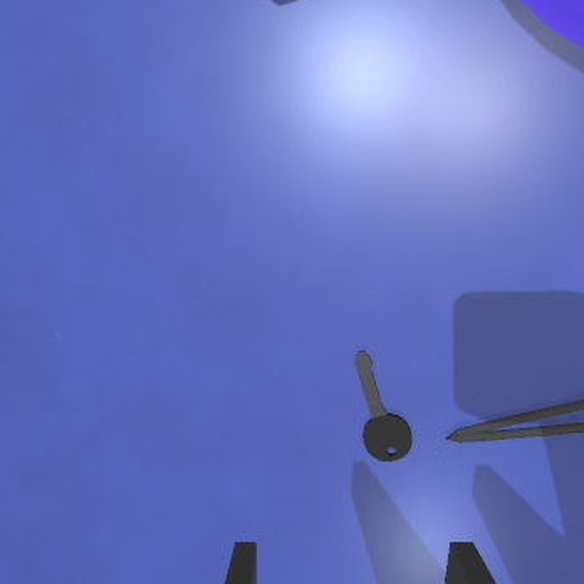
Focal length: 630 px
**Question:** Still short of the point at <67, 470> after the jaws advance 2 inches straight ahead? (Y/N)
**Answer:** Y

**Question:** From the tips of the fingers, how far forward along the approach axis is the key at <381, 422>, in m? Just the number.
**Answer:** 0.118

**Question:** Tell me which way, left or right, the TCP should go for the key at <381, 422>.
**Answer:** right

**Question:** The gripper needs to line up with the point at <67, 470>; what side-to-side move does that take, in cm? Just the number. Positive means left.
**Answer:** 12.0

